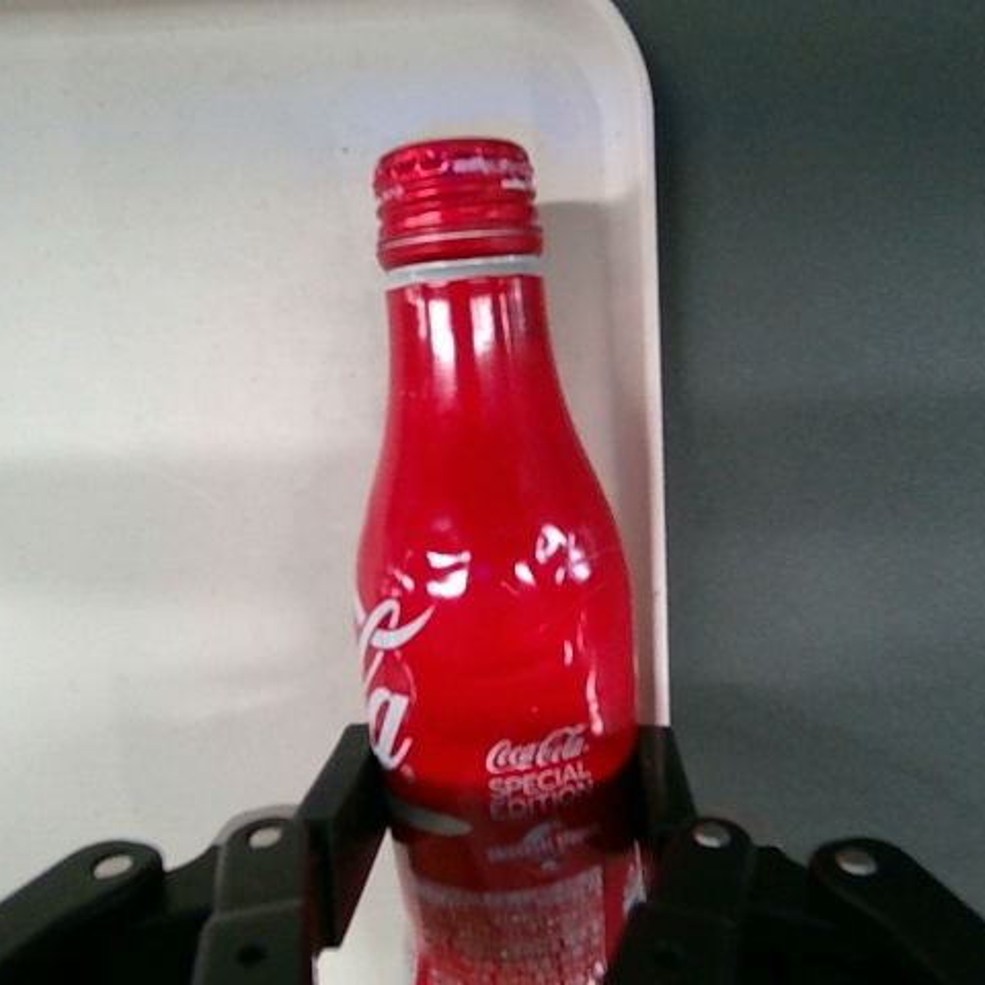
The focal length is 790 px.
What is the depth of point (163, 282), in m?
0.17
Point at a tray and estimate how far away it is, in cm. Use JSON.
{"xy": [136, 308], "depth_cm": 17.2}
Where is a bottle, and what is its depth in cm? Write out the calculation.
Location: (495, 631)
Edges: (357, 568), (621, 557)
Apparent span = sqrt((621 - 357)**2 + (568 - 557)**2) = 264 px
Actual span ~ 4.4 cm
Distance = focal length * actual span / apparent span = 790 * 4.4 / 264 = 13.2 cm
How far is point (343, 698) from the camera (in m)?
0.18
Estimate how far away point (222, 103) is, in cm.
16.5
